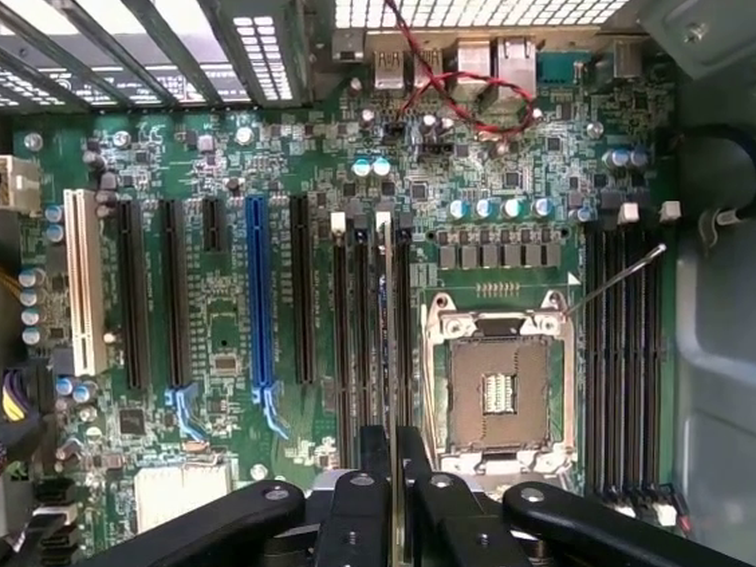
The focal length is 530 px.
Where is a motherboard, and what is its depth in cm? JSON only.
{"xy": [256, 286], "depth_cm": 25.1}
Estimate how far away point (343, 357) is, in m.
0.26
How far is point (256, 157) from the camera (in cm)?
25.4
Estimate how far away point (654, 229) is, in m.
0.26
